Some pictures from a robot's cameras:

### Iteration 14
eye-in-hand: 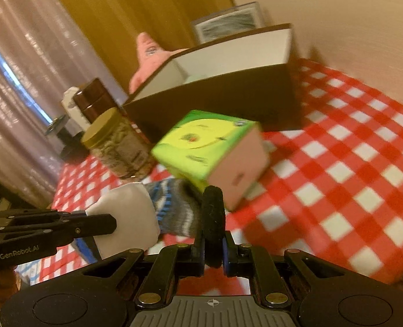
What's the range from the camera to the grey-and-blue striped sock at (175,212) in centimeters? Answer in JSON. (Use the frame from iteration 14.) {"estimate_cm": 29.2}
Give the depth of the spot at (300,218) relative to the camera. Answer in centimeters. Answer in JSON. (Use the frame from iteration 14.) {"estimate_cm": 22.7}

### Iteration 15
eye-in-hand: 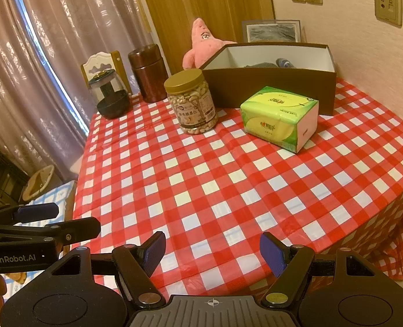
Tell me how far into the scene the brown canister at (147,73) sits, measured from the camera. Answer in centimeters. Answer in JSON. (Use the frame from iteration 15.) {"estimate_cm": 66.1}
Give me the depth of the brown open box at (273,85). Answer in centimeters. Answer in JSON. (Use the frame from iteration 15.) {"estimate_cm": 46.4}
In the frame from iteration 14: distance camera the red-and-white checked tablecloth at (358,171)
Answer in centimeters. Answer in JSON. {"estimate_cm": 22.4}
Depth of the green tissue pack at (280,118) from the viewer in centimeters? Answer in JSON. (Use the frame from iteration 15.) {"estimate_cm": 36.5}
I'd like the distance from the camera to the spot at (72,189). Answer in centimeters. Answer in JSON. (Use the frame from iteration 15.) {"estimate_cm": 99.8}
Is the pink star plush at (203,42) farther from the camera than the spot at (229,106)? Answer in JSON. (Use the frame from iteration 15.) {"estimate": true}
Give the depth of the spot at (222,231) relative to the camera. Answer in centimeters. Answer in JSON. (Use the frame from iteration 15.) {"estimate_cm": 32.5}
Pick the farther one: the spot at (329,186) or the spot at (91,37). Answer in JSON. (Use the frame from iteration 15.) {"estimate": "spot at (91,37)"}
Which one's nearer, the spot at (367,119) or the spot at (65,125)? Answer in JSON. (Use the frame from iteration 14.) {"estimate": "spot at (367,119)"}
